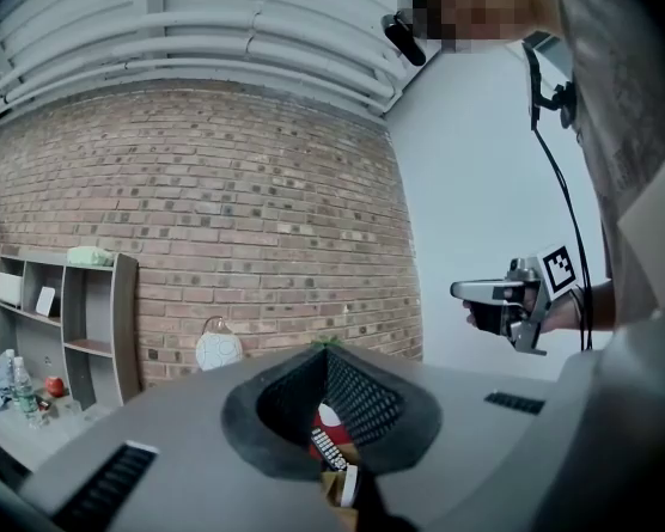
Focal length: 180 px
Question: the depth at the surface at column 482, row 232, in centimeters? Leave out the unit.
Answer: 76.0

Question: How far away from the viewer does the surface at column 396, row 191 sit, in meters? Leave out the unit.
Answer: 1.142

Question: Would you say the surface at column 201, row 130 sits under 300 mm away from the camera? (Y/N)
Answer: N.

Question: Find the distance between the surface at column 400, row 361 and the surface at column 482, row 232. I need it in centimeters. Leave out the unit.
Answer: 100.7

